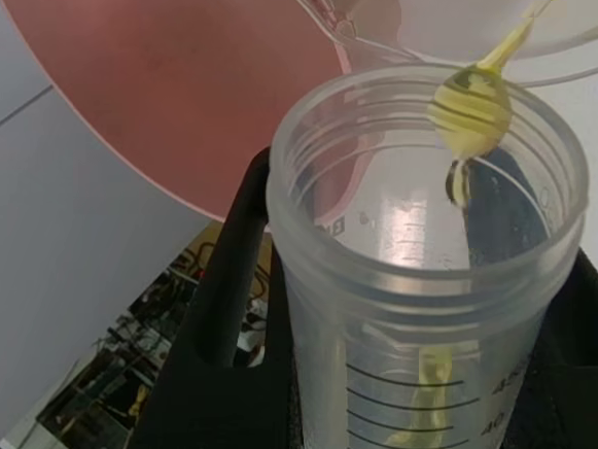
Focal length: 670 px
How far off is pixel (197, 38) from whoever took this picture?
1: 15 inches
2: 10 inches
2
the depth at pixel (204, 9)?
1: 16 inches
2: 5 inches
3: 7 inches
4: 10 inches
4
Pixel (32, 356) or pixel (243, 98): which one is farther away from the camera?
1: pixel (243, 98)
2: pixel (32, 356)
2
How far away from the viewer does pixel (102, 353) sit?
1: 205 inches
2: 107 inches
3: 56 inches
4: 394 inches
2
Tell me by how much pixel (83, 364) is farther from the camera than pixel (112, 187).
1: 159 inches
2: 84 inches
2
